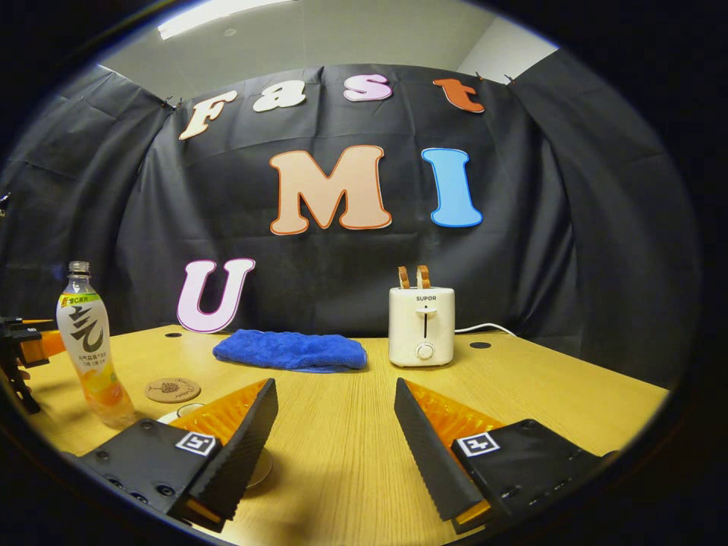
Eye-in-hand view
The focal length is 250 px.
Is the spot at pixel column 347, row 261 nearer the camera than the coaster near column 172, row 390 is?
Nope.
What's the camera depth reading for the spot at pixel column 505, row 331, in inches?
25.8 inches.
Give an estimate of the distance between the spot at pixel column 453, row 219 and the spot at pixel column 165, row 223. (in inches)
41.9 inches.
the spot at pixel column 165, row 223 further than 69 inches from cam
Nope.
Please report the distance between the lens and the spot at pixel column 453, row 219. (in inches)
27.5 inches.
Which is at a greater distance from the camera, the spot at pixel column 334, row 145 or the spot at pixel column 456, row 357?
The spot at pixel column 334, row 145.
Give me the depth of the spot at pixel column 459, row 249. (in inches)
27.4 inches.
